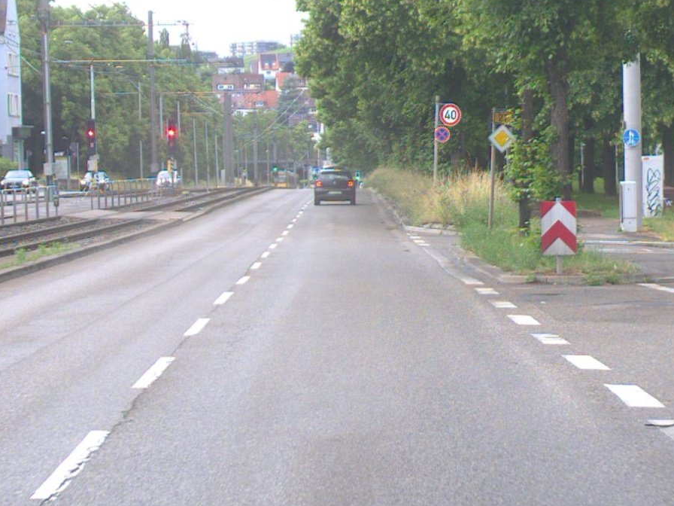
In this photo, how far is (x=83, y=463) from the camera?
13572mm

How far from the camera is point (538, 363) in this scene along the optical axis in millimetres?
20782

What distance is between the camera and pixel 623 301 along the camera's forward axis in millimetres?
30381

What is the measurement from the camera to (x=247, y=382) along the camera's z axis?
60.7 feet

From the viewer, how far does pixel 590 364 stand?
20630mm

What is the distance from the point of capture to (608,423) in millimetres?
15823

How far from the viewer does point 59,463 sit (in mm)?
13560

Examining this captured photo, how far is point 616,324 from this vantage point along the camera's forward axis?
26.5 meters

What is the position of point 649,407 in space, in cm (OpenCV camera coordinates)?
(206, 101, 1693)

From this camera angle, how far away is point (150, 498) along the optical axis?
1229 centimetres
